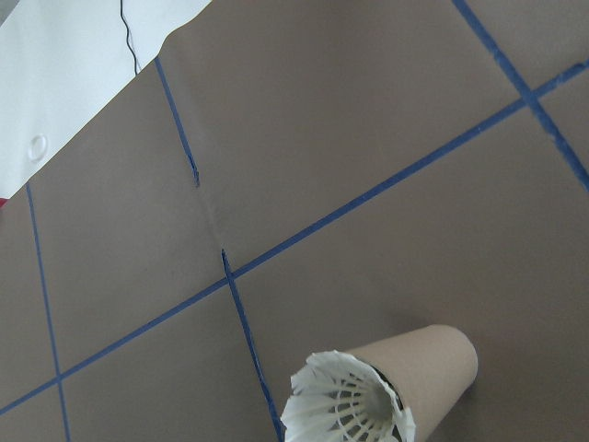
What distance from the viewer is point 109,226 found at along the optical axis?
0.702 metres

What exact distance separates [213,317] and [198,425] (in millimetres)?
139

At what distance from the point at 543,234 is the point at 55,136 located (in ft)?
3.096

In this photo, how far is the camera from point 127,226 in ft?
2.244

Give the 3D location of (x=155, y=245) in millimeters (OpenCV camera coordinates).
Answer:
(-206, 24, 649)

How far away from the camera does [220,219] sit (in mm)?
604

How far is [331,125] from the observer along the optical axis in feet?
1.808

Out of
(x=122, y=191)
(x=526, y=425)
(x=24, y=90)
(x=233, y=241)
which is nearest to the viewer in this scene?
(x=526, y=425)

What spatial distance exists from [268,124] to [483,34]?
0.281m

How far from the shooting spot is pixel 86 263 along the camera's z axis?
710mm

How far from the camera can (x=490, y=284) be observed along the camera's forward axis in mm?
438

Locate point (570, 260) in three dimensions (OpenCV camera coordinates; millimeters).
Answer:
(262, 29, 410)

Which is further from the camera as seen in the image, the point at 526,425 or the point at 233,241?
the point at 233,241

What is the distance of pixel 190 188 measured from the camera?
25.17 inches

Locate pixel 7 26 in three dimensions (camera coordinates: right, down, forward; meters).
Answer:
(-0.751, -0.533, 1.132)

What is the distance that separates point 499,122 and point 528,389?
0.269 m

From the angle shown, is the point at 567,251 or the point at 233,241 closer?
the point at 567,251

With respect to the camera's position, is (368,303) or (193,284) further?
(193,284)

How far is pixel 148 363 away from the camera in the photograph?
0.614 m

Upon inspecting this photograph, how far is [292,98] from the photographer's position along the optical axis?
1.921 feet

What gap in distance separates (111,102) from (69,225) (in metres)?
0.225

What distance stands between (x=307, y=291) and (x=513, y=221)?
23.8cm

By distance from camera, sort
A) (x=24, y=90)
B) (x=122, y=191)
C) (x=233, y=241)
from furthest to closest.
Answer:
(x=24, y=90)
(x=122, y=191)
(x=233, y=241)
